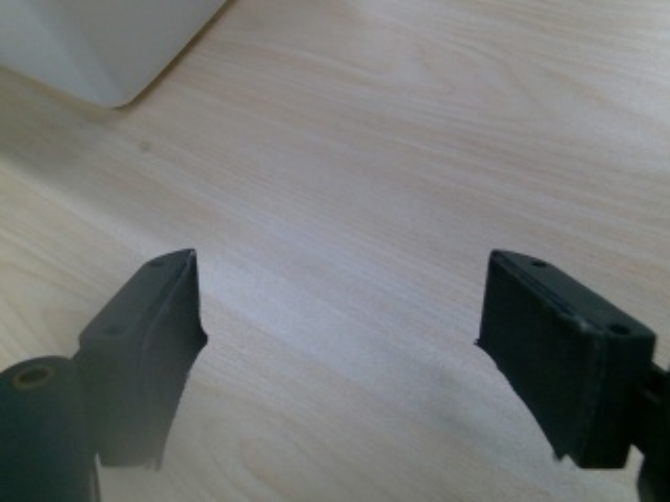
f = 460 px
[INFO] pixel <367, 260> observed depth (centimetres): 16.6
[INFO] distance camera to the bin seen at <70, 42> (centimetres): 17.3
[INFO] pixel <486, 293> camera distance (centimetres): 10.5
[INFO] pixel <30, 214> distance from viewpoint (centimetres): 19.0
